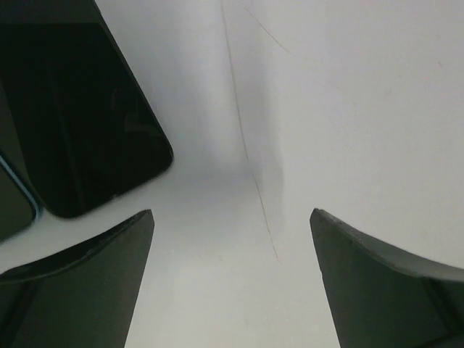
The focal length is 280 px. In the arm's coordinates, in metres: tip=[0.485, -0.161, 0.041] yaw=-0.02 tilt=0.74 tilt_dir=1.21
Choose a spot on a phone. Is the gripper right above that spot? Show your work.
Phone: at (19, 209)
Where the gripper would land: (217, 195)
Gap right in the image ≈ -0.105 m
Gap up in the image ≈ 0.003 m
Image right, in the arm's axes = (cos(yaw), sin(yaw)) = (cos(-0.02), sin(-0.02)) = (1.000, -0.020)
Image up, in the arm's axes = (-sin(yaw), cos(yaw)) = (0.020, 1.000)
Move = gap right × image right + gap up × image up = -0.105 × (1.000, -0.020) + 0.003 × (0.020, 1.000) = (-0.105, 0.005) m
Goal = tip + move = (0.485, -0.161) + (-0.105, 0.005) = (0.380, -0.156) m
Distance to move = √((-0.105)² + 0.005²) = 0.105 m
Lined up (within 0.02 m)? 0.105 ≥ 0.02, so no
